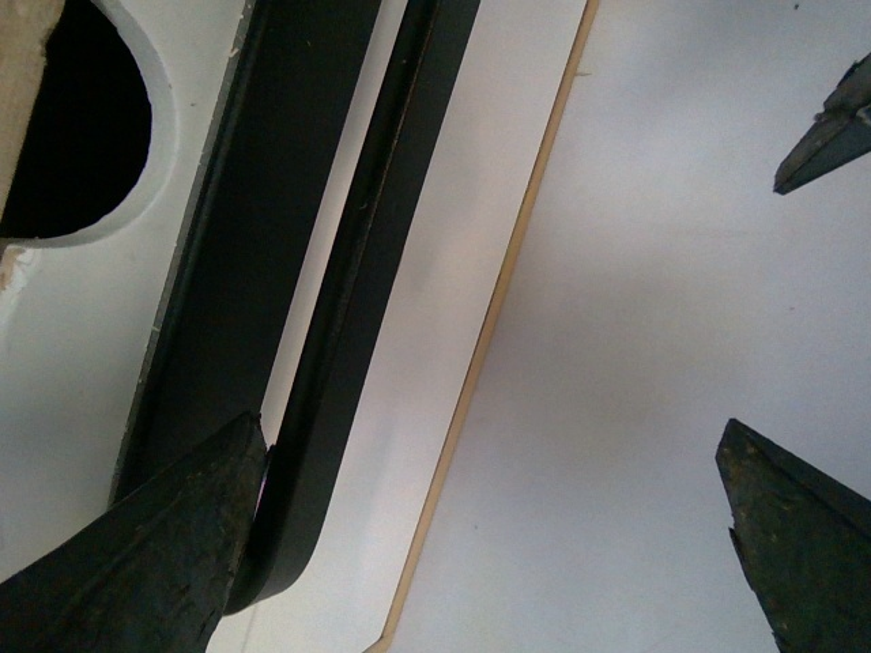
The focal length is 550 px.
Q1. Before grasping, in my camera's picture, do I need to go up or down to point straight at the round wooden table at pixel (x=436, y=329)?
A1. This photo doesn't show any round wooden table.

